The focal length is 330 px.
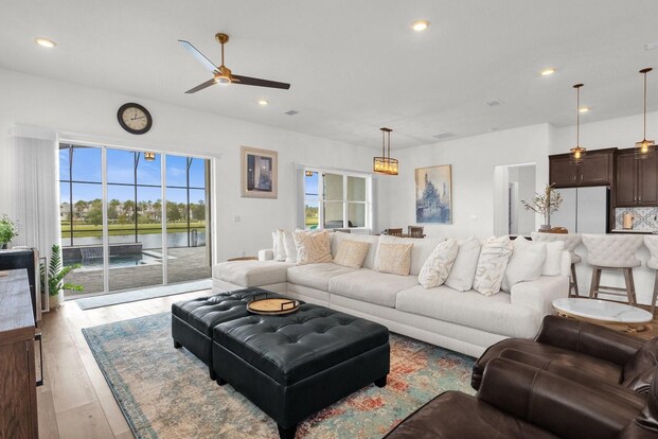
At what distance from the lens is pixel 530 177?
25.9 ft

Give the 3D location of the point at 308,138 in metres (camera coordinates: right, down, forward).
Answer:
(-0.44, -1.74, 7.13)

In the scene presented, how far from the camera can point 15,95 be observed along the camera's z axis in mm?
4012

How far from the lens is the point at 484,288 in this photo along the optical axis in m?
2.82

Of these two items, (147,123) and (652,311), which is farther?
(147,123)

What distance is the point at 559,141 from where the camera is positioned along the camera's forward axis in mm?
6545

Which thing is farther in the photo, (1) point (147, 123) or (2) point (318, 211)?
(2) point (318, 211)

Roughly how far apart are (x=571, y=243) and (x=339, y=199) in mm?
4793

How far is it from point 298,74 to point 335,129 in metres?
2.69

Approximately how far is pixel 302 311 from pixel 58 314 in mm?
3330

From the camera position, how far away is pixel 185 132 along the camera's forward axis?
5.37 metres

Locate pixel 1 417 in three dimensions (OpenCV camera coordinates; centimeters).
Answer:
(-99, 60, 100)

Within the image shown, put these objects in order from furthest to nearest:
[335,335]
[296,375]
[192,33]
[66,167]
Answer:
1. [66,167]
2. [192,33]
3. [335,335]
4. [296,375]

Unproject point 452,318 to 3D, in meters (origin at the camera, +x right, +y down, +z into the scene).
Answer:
(0.99, 0.79, 2.65)

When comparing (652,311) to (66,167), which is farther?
(66,167)

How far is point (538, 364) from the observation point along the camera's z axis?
147 cm

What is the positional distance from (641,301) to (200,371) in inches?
216

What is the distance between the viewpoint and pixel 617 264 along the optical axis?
4044 millimetres

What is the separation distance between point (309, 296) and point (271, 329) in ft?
5.73

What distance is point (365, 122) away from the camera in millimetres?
6195

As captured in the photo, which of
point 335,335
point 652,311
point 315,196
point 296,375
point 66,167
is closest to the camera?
point 296,375

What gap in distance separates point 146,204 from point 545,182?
23.4 ft

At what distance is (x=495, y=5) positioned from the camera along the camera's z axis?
2735 millimetres
